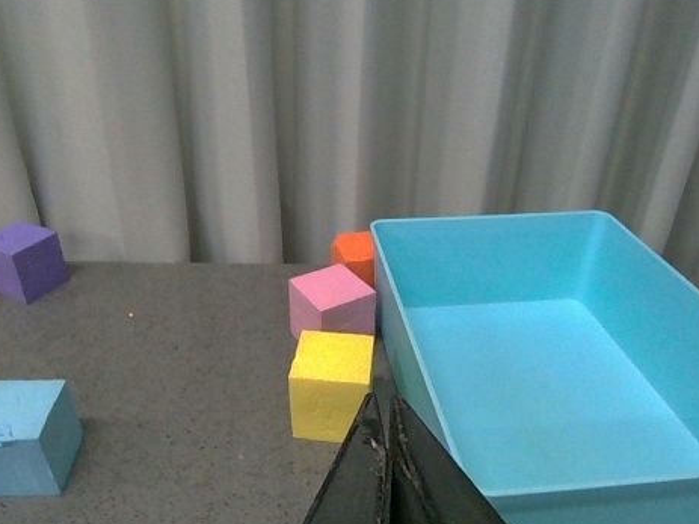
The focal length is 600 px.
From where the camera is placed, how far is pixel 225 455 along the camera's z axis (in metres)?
0.450

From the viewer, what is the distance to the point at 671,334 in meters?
0.507

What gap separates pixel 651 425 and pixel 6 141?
0.687 metres

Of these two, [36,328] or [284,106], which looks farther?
[284,106]

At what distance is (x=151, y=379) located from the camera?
20.60 inches

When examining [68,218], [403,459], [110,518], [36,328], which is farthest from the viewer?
[68,218]

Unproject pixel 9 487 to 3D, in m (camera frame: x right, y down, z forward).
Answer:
(-0.238, 0.158, 0.403)

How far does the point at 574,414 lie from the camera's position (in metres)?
0.500

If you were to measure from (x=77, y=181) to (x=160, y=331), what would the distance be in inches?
8.54

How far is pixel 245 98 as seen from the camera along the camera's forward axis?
620mm

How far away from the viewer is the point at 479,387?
0.526 m

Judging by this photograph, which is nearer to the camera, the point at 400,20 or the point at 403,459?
the point at 403,459

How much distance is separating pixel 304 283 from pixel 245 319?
0.310 ft

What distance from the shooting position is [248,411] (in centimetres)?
49.2

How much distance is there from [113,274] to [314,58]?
0.333 meters

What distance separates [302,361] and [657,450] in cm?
28.0

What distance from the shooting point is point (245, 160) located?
2.145ft

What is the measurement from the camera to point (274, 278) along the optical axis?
68.4 cm

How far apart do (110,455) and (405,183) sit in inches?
17.87

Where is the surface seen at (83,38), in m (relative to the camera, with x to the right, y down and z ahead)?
(-0.261, -0.219, 0.577)

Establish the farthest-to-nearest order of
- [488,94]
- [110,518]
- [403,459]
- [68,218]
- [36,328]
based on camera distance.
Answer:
[68,218] > [488,94] > [36,328] > [110,518] > [403,459]

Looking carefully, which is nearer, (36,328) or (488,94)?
(36,328)

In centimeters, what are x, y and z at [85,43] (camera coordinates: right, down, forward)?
(-26.0, -21.6, 57.9)
